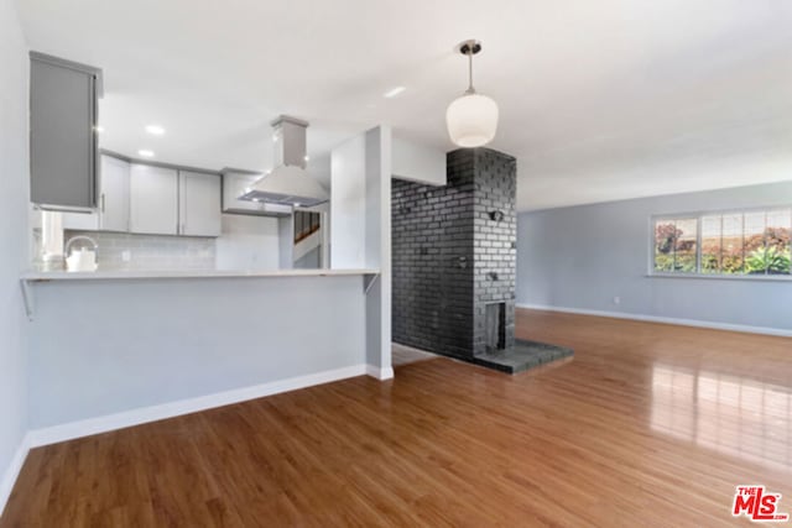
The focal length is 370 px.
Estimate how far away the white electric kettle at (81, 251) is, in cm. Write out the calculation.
Edge pixels: (81, 234), (81, 272)
Real size ≈ 31.1 cm
Size in the image = 272 - 234 = 38 px
Depth = focal length × real size / size in the image = 370 × 31.1 / 38 = 302.8 cm
